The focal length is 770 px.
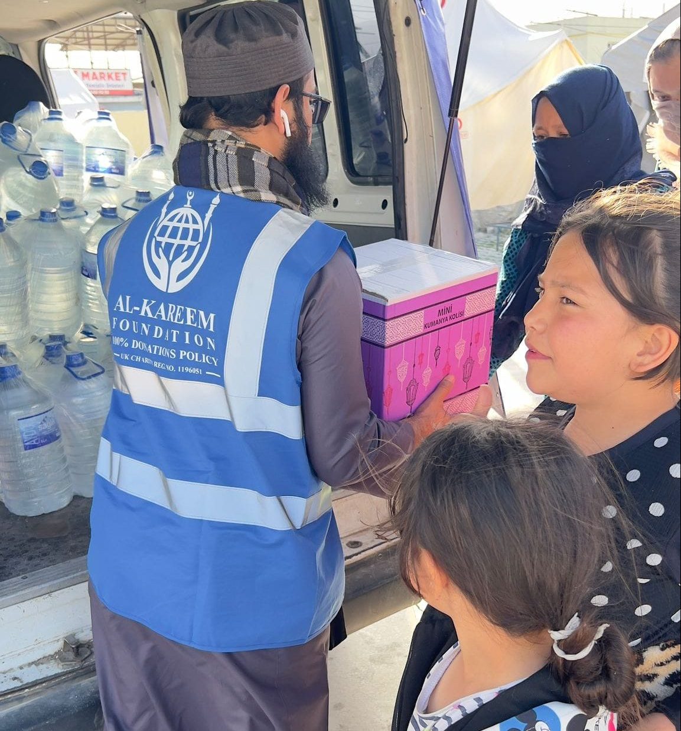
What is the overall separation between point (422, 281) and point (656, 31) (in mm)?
9753

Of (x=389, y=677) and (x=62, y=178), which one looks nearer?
(x=389, y=677)

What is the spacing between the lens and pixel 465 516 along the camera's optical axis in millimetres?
1112

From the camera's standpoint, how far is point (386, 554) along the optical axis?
7.68ft

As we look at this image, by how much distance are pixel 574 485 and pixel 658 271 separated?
424 millimetres

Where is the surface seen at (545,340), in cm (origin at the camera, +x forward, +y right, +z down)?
(141, 38, -4)

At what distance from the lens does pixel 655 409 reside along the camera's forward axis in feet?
4.40

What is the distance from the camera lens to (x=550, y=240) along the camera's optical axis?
98.2 inches

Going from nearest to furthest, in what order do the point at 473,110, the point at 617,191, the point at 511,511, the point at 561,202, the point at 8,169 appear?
the point at 511,511 < the point at 617,191 < the point at 561,202 < the point at 8,169 < the point at 473,110

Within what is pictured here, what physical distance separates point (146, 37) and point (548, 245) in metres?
2.46

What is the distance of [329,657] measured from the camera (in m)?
2.88

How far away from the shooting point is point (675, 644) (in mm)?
1227

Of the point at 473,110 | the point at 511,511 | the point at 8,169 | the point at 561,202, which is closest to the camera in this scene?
the point at 511,511

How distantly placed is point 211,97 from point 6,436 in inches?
55.4

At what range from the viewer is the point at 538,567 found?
3.58 ft

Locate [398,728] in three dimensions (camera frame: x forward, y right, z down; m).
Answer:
(1.39, 0.10, 0.65)

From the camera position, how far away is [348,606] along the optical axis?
7.32 feet

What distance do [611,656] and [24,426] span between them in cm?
183

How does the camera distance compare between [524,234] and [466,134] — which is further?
[466,134]

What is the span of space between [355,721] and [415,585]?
5.27 feet

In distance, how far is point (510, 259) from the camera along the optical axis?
2.60 m

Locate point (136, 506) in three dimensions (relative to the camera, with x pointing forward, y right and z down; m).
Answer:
(1.57, -0.42, 0.29)

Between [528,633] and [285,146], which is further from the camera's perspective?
[285,146]
